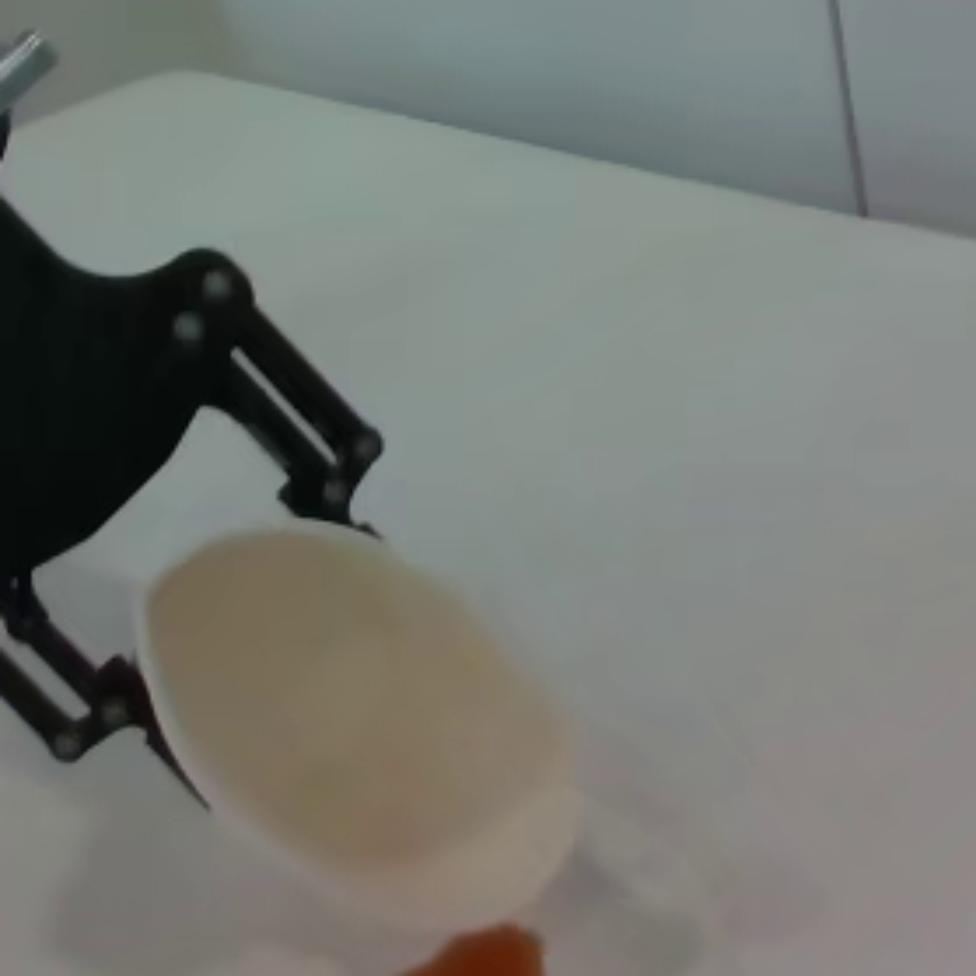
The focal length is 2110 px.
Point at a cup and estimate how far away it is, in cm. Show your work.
Location: (362, 715)
Endpoints: (161, 574), (557, 868)
Apparent size = √((557 − 161)² + (868 − 574)²) = 493 px
Real size ≈ 8.3 cm
Distance from the camera = focal length × real size ÷ apparent size = 2110 × 8.3 ÷ 493 = 35.5 cm
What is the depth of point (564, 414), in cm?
59.9
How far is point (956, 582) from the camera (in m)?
0.485
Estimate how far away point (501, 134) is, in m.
0.840
